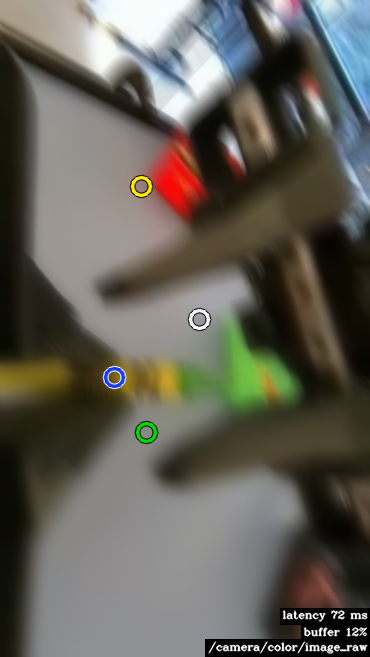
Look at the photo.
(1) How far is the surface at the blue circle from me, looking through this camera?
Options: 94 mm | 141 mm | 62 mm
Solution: 94 mm
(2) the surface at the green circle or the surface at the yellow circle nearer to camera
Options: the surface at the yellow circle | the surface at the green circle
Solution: the surface at the green circle
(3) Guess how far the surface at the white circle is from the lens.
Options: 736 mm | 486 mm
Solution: 486 mm
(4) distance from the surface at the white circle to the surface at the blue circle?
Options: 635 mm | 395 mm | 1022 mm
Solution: 395 mm
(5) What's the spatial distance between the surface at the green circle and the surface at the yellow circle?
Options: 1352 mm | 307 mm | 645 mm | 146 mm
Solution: 307 mm
